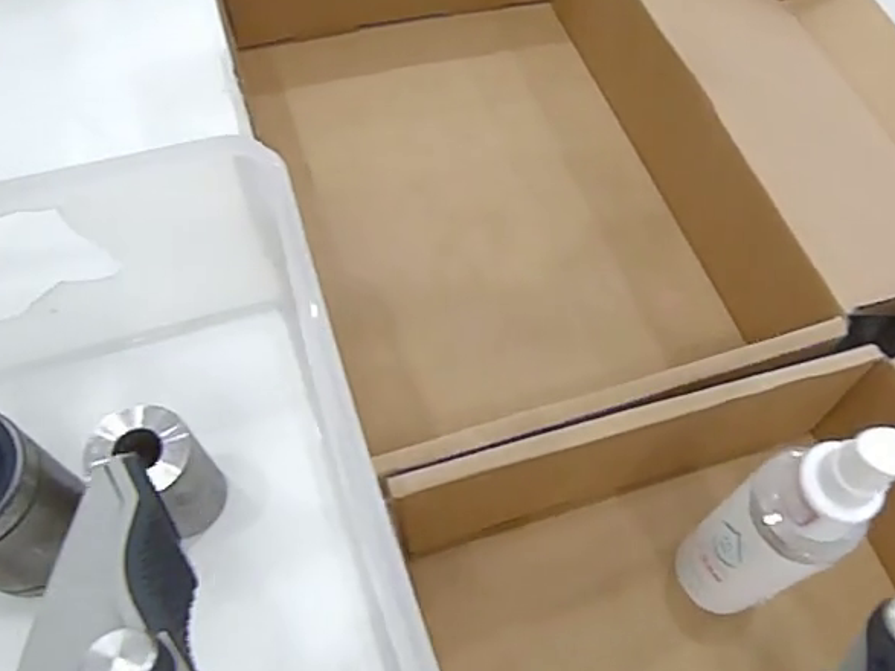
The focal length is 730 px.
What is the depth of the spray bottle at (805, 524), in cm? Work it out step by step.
True size: about 3.9 cm
Endpoints: (755, 471), (839, 560)
Apparent size = sqrt((839 - 755)^2 + (560 - 471)^2) = 122 px
Distance = focal length * true size / apparent size = 730 * 3.9 / 122 = 23.3 cm
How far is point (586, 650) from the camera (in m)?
0.300
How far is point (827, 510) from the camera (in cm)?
21.5
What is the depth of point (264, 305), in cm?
35.4
